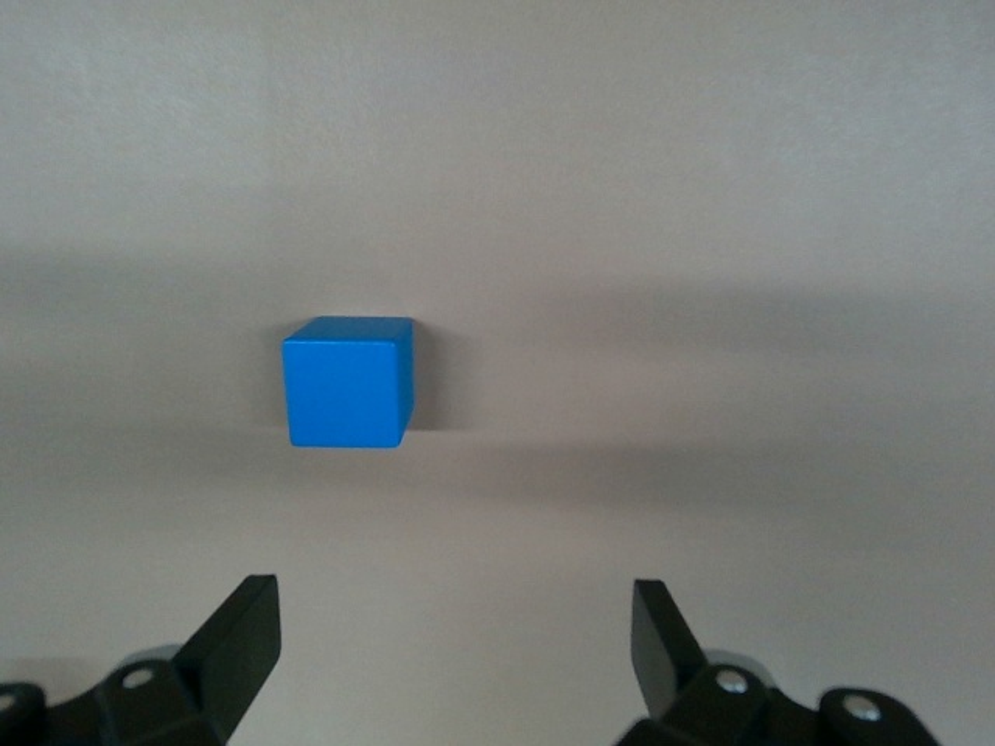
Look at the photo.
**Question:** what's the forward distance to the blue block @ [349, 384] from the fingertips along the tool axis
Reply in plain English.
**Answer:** Close to 10 cm.

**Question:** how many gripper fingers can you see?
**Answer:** two fingers

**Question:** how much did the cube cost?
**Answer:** i can't tell its price from a photo.

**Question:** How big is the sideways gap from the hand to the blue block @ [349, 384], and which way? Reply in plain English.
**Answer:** Best guess: 5 cm to the left.

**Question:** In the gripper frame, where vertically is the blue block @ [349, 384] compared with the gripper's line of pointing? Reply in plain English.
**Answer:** 4 cm up relative to the gripper axis.

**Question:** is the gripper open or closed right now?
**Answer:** it's open, with a wide gap between the fingers.

